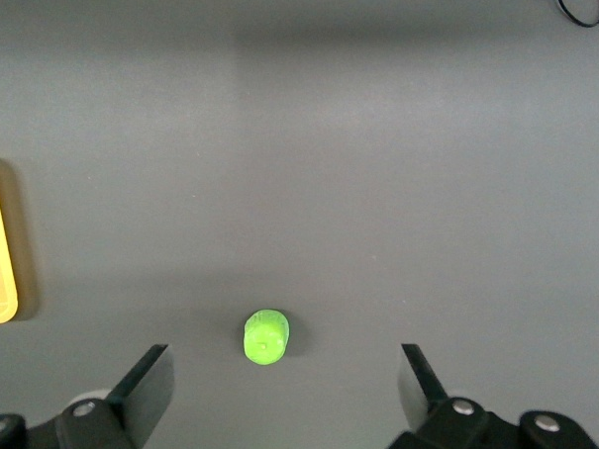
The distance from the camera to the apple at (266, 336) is 56 centimetres.
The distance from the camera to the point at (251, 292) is 61 centimetres.
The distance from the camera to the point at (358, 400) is 64 centimetres.
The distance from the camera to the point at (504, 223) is 58 centimetres.
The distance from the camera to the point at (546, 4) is 53 centimetres.
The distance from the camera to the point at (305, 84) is 55 centimetres.
